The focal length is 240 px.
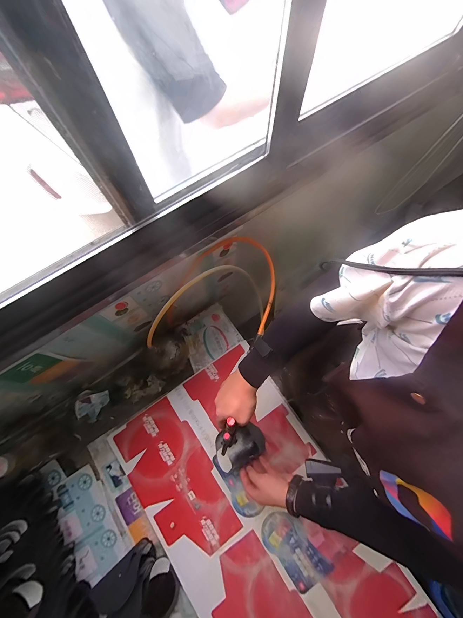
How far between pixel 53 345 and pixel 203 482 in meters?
0.51

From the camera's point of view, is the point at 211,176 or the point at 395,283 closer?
the point at 395,283

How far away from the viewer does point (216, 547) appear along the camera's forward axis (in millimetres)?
624

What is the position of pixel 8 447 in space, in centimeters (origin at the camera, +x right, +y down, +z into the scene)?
(-62.8, 39.2, 68.8)

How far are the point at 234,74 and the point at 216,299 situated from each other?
23.06 inches

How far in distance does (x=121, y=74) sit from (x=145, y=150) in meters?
0.17

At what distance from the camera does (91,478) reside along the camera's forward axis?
0.67m

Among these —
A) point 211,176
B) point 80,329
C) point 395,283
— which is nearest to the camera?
point 395,283

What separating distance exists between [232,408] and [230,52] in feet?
2.62

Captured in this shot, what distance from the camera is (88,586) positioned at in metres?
0.60

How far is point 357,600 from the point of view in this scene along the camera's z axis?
599 mm

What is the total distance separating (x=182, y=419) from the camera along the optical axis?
0.70m

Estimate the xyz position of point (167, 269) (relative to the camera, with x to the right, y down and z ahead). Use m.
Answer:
(-0.133, -0.083, 0.508)

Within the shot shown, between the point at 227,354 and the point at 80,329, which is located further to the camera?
the point at 227,354

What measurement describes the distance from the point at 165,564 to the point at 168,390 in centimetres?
40.9

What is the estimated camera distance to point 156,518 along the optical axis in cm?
63.7

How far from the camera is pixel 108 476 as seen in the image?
66.5 centimetres

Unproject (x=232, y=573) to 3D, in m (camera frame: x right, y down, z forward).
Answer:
(0.003, 0.666, 0.614)

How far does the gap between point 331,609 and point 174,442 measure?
547mm

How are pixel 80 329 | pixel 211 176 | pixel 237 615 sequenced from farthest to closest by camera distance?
pixel 237 615, pixel 80 329, pixel 211 176

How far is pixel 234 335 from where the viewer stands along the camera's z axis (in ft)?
2.50

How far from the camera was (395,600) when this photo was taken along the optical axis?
24.11 inches
